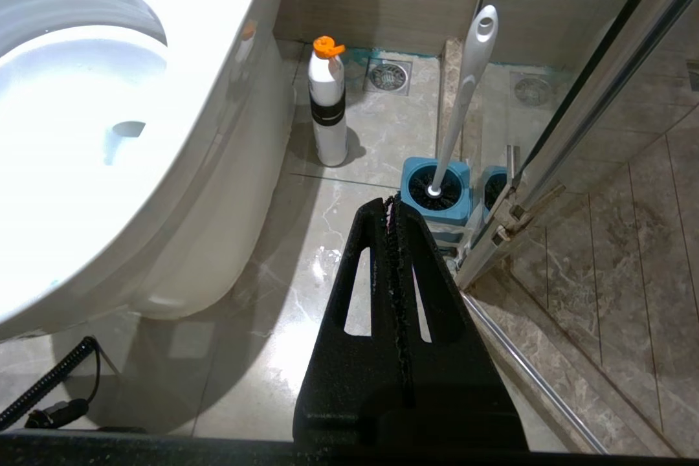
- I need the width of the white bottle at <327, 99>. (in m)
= 0.055
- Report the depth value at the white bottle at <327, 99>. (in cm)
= 65.0
